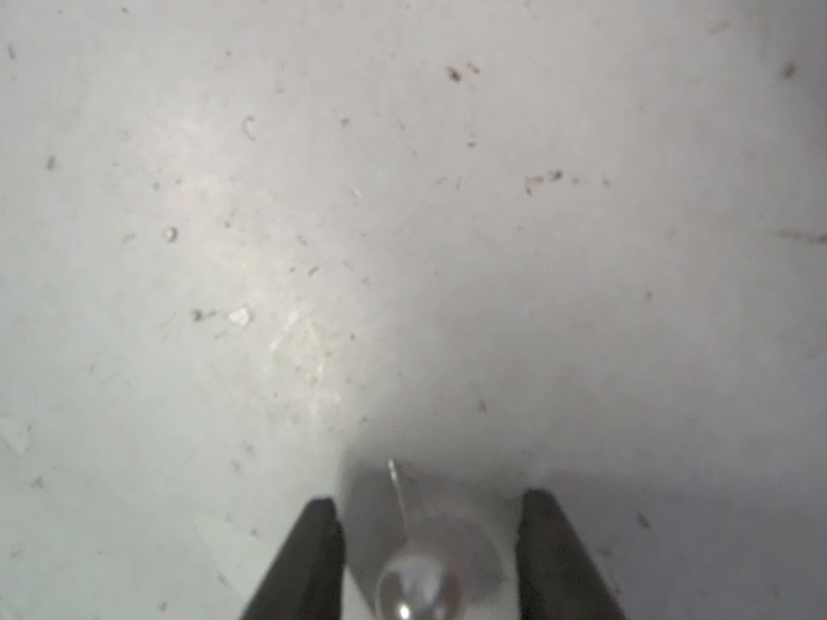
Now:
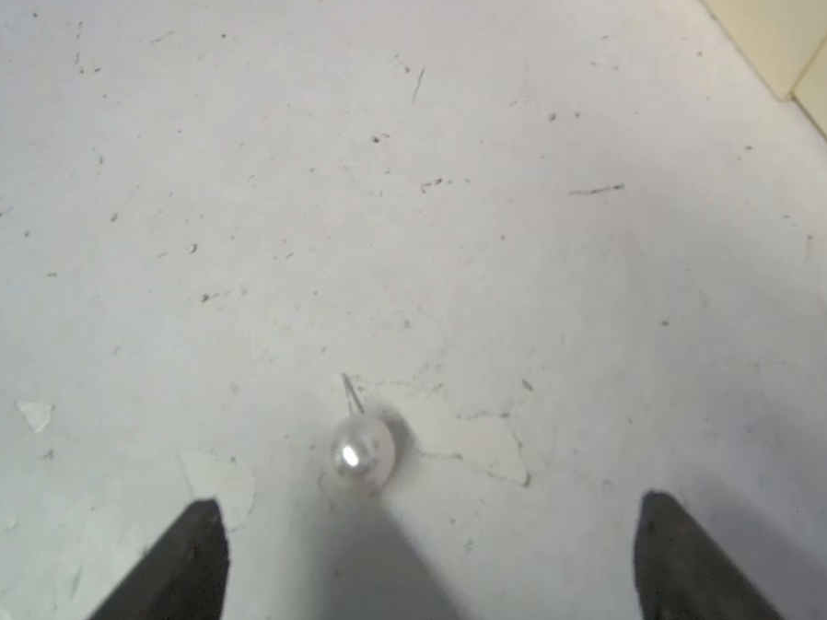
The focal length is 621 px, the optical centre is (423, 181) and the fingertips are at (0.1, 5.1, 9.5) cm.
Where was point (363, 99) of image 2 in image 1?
out of view
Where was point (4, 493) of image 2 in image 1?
out of view
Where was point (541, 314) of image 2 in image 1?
[686, 426]
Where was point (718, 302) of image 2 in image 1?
out of view
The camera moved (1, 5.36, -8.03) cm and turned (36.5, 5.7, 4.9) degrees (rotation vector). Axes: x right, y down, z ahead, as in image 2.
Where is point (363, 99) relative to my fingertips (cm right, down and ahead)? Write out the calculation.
In image 1: out of view, so can't triangulate
Depth ~ 17.1 cm
Right of the camera ~ -1.7 cm
Down from the camera ~ -2.1 cm
From the fingertips = (right, down, depth) - fingertips = (-1.7, -2.1, 17.1) - (0.1, 5.1, 9.5) = (-1.8, -7.2, 7.6) cm
Between the fingers? no
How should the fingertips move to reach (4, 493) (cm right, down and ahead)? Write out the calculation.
In image 1: out of view, so can't triangulate
Depth ~ 12.6 cm
Right of the camera ~ -8.5 cm
Down from the camera ~ 5.9 cm
From the fingertips = (right, down, depth) - fingertips = (-8.5, 5.9, 12.6) - (0.1, 5.1, 9.5) = (-8.6, 0.8, 3.1) cm
Between the fingers? no
